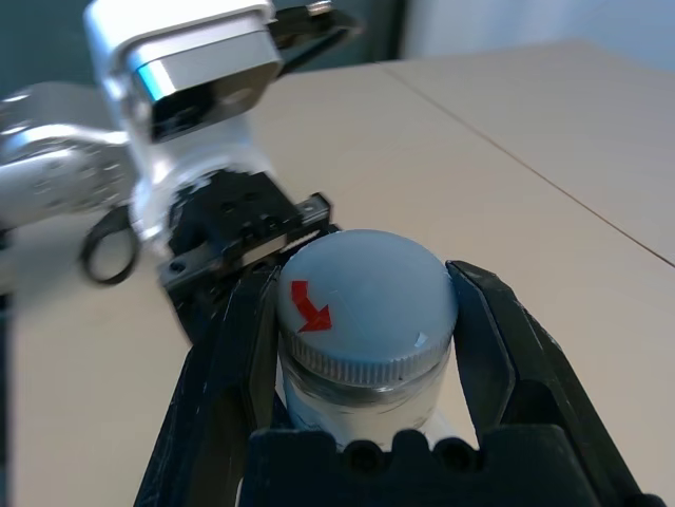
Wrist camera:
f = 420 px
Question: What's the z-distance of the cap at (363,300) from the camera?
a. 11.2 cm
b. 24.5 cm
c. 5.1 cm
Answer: a

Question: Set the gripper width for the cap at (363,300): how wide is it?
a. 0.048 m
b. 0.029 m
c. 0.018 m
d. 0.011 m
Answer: a

